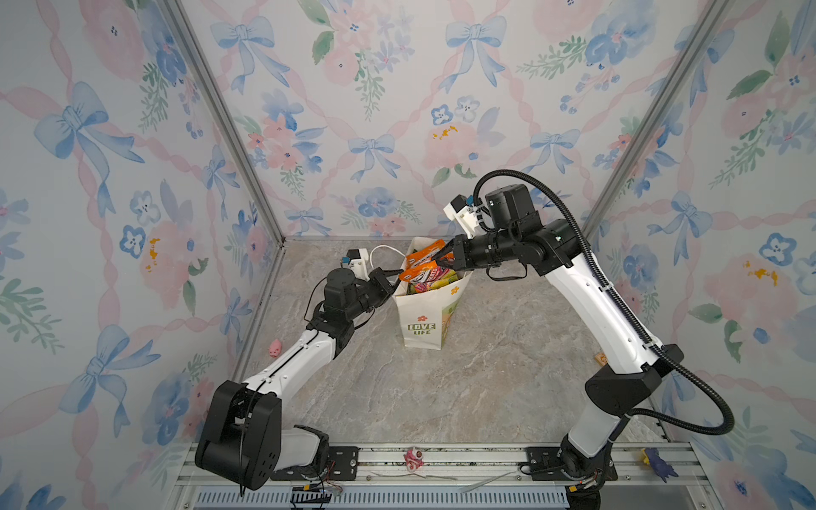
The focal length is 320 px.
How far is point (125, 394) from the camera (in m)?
0.590
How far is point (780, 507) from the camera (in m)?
0.593
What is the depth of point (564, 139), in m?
0.967
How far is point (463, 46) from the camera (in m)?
0.789
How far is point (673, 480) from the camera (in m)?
0.723
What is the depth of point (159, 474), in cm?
68.6
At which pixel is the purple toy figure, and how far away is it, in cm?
(652, 457), 74.8 cm
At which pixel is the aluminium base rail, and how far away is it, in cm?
(454, 477), 74.0 cm
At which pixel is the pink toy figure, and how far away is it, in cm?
(413, 457), 72.0 cm
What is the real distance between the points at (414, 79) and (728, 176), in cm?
76.7
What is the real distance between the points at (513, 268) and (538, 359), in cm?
34.9
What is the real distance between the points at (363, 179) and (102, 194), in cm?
67.4
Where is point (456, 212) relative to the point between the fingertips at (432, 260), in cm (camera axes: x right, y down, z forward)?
4.3, -9.1, -5.5
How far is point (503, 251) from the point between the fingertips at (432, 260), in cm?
16.5
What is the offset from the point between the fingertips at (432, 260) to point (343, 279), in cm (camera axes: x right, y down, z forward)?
-18.3, 4.0, -3.4
